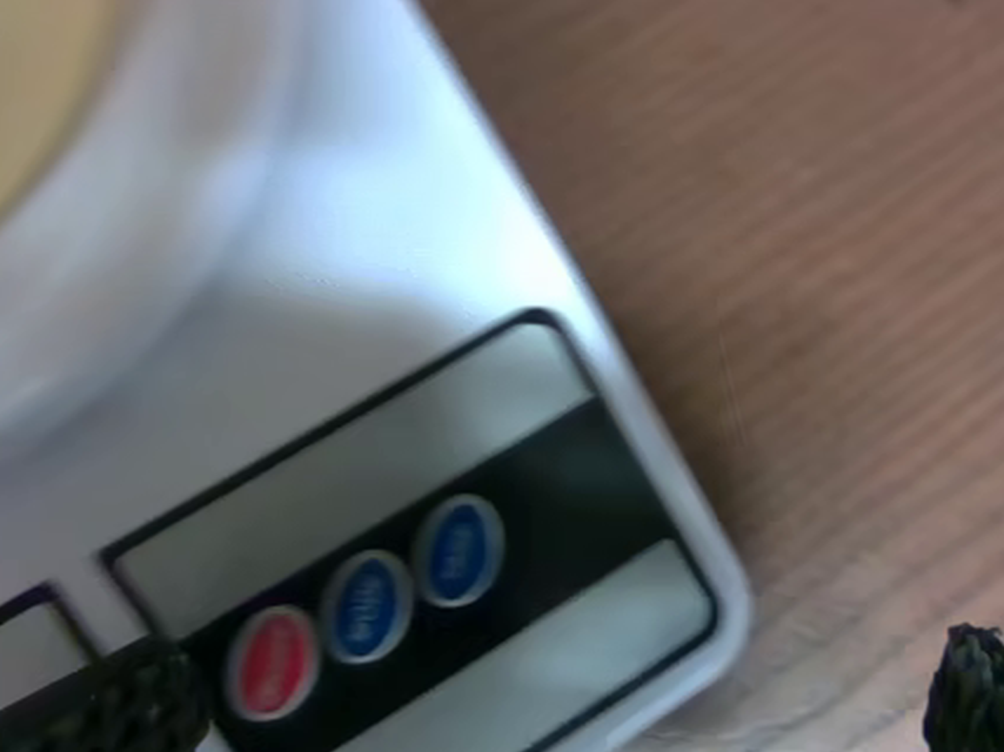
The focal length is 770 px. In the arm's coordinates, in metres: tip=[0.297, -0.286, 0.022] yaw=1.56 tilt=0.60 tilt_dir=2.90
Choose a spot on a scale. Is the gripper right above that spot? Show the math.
Scale: pixel (370, 497)
Spot straight below the gripper: (550, 668)
Error right in the picture ≈ -0.025 m
Error up in the picture ≈ 0.024 m
Picture right, in the arm's axes = (cos(yaw), sin(yaw)) = (cos(1.56), sin(1.56)) = (0.011, 1.000)
Picture up, in the arm's axes = (-sin(yaw), cos(yaw)) = (-1.000, 0.011)
Move = error right × picture right + error up × picture up = -0.025 × (0.011, 1.000) + 0.024 × (-1.000, 0.011) = (-0.024, -0.025) m
New position = tip + move = (0.297, -0.286) + (-0.024, -0.025) = (0.273, -0.311) m
Length of the move = √((-0.024)² + (-0.025)²) = 0.035 m
Lined up (within 0.02 m)? 0.035 ≥ 0.02, so no
